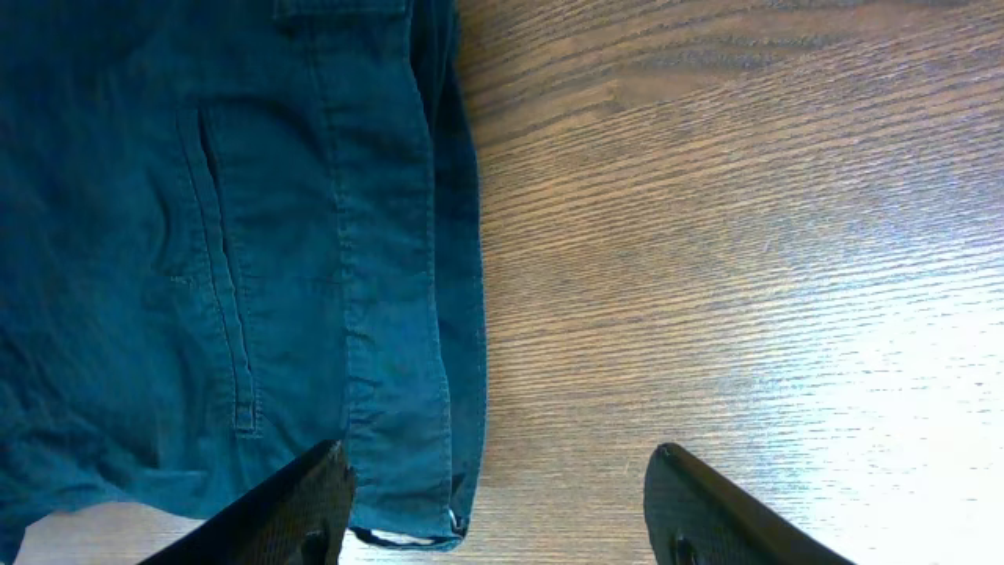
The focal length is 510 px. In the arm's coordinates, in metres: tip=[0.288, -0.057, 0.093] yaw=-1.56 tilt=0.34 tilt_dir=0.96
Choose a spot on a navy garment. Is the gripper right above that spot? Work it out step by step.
Navy garment: at (242, 303)
Where the gripper would land: (576, 311)
Offset right in the image ≈ -0.140 m
Offset up in the image ≈ -0.004 m
Image right, in the arm's axes = (cos(yaw), sin(yaw)) = (cos(-1.56), sin(-1.56)) = (0.011, -1.000)
Image up, in the arm's axes = (-sin(yaw), cos(yaw)) = (1.000, 0.011)
Move = offset right * image right + offset up * image up = -0.140 * (0.011, -1.000) + (-0.004) * (1.000, 0.011) = (-0.006, 0.140) m
New position = tip + move = (0.288, -0.057) + (-0.006, 0.140) = (0.282, 0.083) m
Length of the move = sqrt((-0.006)^2 + 0.140^2) = 0.140 m
Lined up (within 0.02 m)? 0.140 >= 0.02, so no
